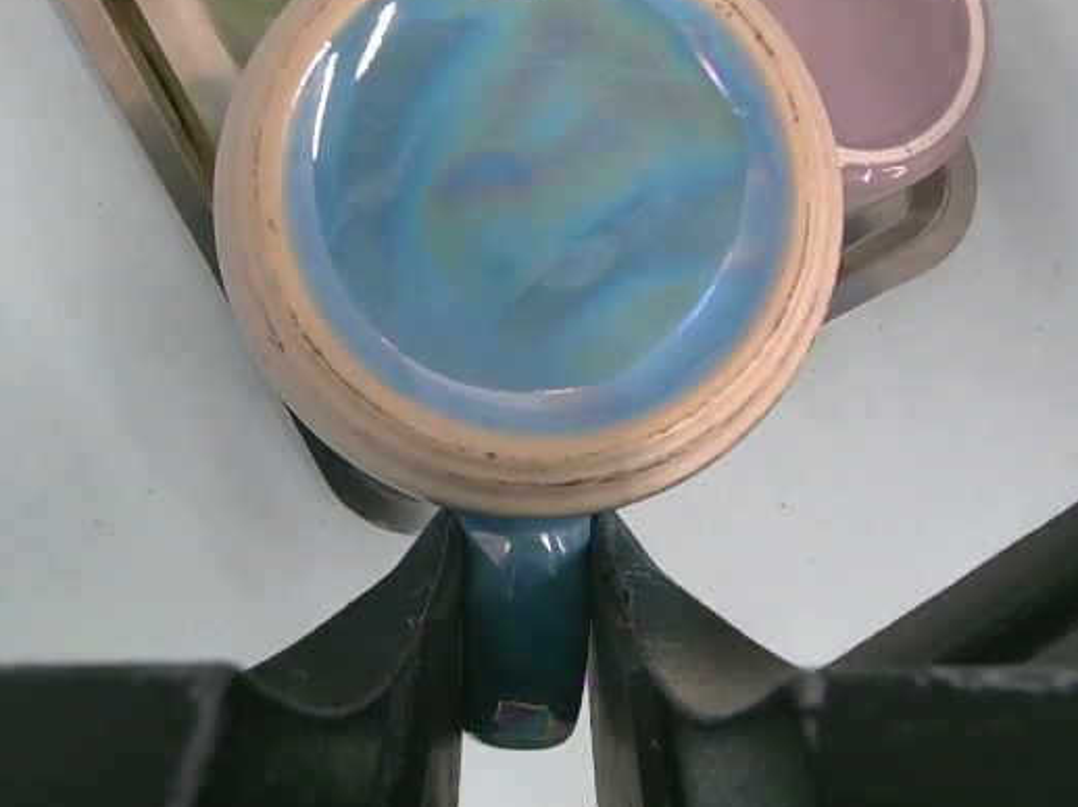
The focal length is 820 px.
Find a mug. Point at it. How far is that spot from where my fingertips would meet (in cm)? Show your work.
Where the fingertips would meet: at (528, 522), depth ~ 14.9 cm
Mug: at (528, 190), depth ~ 10.4 cm
Ahead = object depth - fingertip depth = 10.4 - 14.9 = -4.5 cm
Right of the fingertips ~ 0.1 cm
Down from the fingertips ~ -4.8 cm
Straight-line distance = sqrt(ahead**2 + right**2 + down**2) = sqrt((-4.5)**2 + 0.1**2 + (-4.8)**2) = 6.6 cm
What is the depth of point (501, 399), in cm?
10.4
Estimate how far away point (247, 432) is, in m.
0.27
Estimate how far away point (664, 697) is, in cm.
6.4
